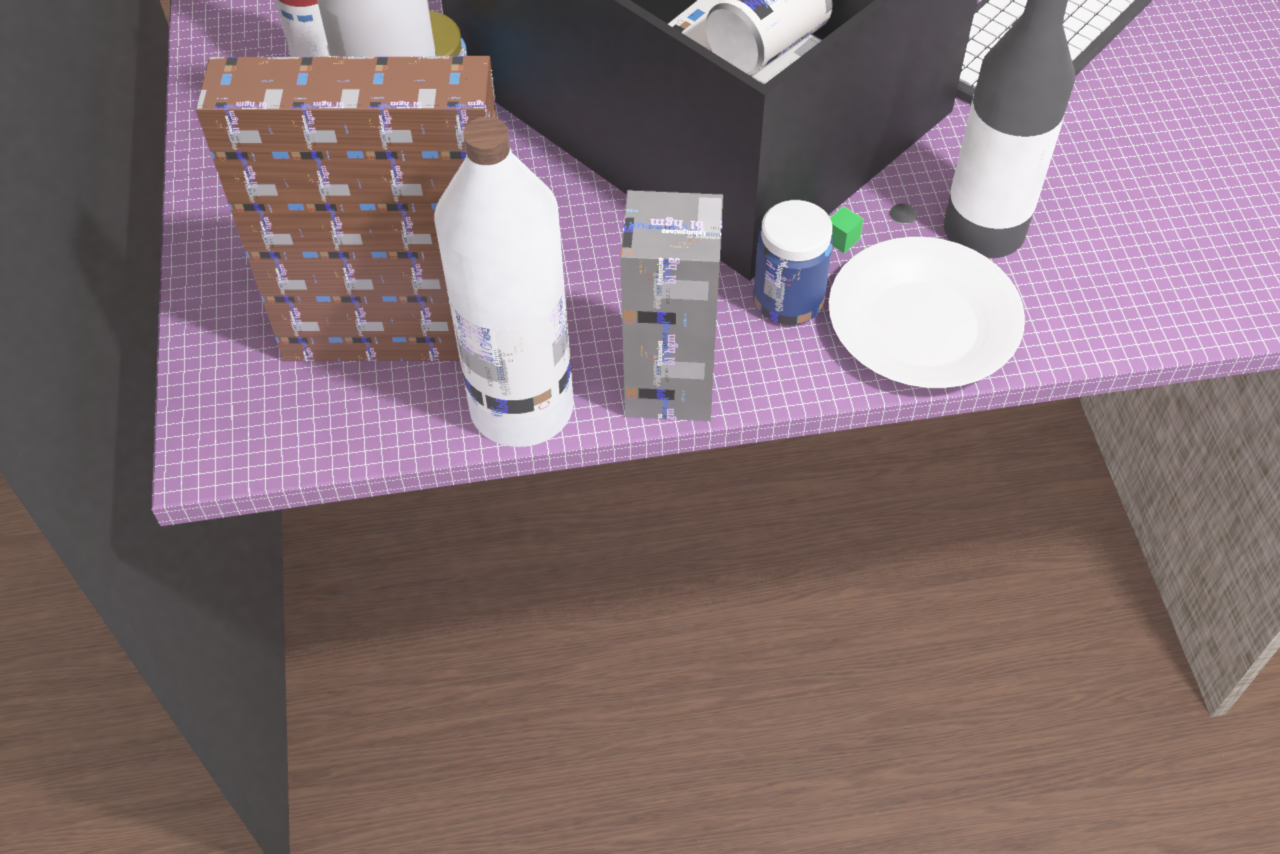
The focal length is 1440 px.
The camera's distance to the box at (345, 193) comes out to 1.1 meters.
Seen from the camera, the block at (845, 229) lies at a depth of 1.3 meters.
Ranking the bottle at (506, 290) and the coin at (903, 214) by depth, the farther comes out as the coin.
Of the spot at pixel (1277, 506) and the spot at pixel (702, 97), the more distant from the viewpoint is the spot at pixel (1277, 506).
